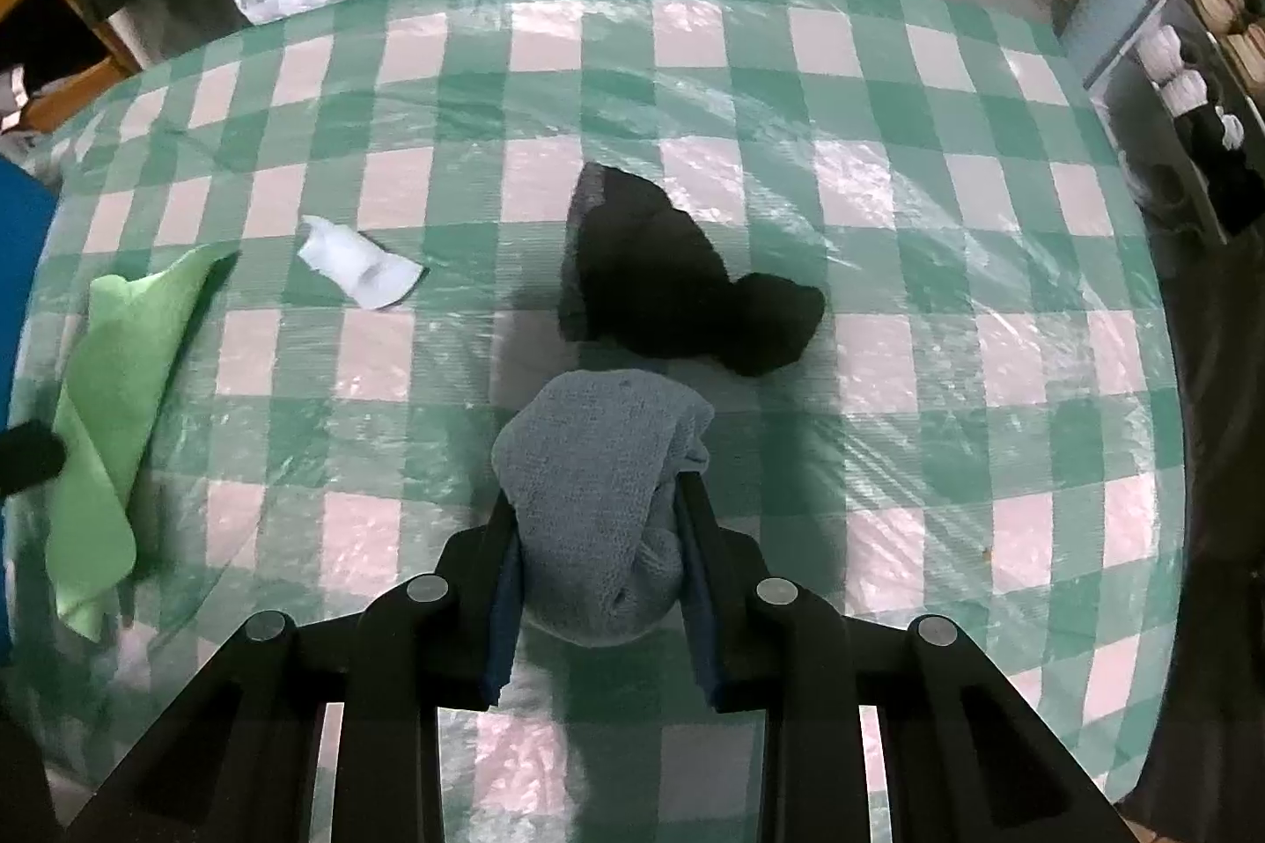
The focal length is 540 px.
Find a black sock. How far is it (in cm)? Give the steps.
Pixel: (670, 276)
Edges: (565, 248), (825, 304)
Apparent size = √((825 − 565)² + (304 − 248)²) = 266 px
Actual size ≈ 7.9 cm
Distance from the camera = focal length × actual size / apparent size = 540 × 7.9 / 266 = 16.0 cm
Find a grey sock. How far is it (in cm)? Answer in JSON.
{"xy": [603, 479], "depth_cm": 9.5}
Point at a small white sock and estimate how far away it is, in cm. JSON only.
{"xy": [357, 264], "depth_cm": 18.0}
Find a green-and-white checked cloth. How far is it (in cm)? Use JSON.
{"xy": [889, 331], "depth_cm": 17.5}
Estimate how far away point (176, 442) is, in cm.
17.4
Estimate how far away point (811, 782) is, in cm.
4.0
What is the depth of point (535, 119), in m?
0.199
